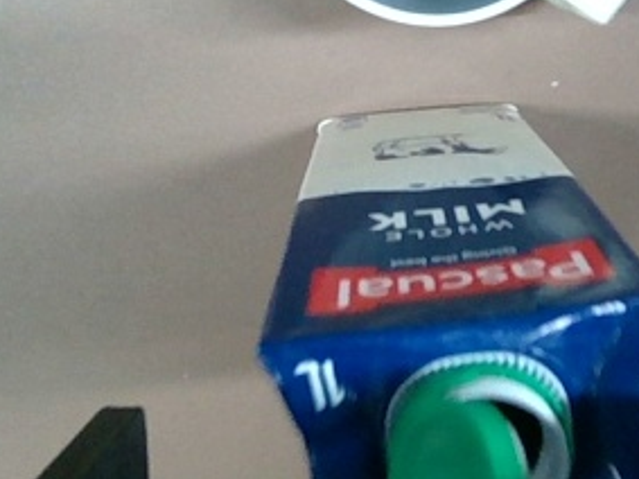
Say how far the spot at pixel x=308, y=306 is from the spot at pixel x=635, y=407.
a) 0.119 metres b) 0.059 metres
b
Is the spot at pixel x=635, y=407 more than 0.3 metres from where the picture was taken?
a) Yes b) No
b
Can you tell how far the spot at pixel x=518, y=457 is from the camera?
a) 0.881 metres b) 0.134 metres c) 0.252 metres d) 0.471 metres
b
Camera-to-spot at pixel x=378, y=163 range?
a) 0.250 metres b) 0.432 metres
a
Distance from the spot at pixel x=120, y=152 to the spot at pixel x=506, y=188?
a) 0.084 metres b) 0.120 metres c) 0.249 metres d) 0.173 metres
d
